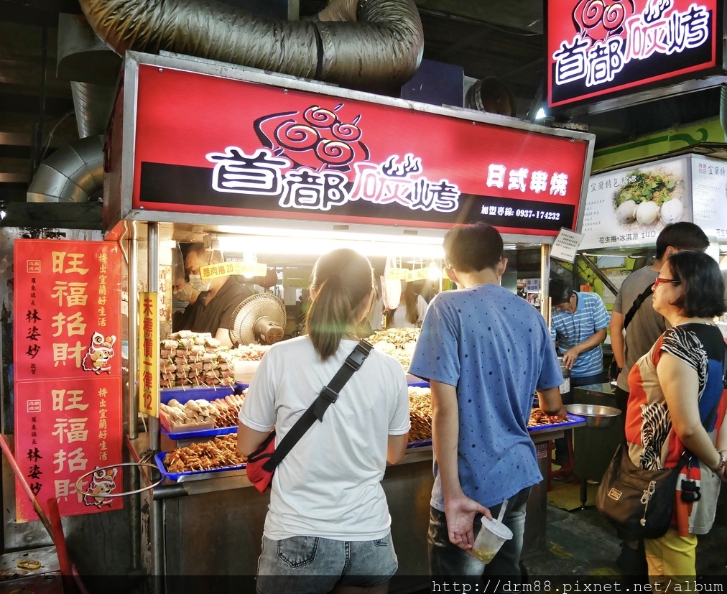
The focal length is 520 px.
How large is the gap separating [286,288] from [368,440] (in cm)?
609

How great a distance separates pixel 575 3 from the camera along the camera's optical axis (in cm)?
471

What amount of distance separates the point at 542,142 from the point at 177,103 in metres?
2.95

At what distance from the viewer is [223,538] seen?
3.19 meters

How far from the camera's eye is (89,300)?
146 inches

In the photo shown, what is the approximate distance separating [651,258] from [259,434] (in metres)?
7.29

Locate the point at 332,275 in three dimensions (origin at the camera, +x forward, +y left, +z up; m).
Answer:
(2.26, 0.14, 0.09)

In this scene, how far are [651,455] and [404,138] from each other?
2.61 m

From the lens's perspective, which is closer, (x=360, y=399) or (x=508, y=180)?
(x=360, y=399)

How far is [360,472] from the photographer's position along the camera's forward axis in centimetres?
221

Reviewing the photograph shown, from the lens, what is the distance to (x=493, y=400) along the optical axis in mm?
2522

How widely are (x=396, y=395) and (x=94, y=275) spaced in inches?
101

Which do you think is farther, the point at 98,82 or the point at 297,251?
the point at 98,82

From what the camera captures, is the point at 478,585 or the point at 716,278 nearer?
the point at 478,585

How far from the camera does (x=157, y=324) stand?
309 cm

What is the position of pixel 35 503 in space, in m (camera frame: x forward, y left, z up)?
(3.11, 1.97, -1.24)

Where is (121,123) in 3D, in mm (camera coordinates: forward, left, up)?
(2920, 1366, 976)

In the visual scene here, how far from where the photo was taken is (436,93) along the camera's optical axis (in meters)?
4.78

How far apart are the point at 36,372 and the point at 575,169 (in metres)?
4.59

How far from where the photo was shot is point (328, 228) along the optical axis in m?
3.57

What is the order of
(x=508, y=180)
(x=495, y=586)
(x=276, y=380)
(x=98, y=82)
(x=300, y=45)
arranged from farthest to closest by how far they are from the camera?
(x=98, y=82) → (x=508, y=180) → (x=300, y=45) → (x=495, y=586) → (x=276, y=380)

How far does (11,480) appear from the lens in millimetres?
3804

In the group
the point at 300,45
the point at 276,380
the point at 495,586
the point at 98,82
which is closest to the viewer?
the point at 276,380
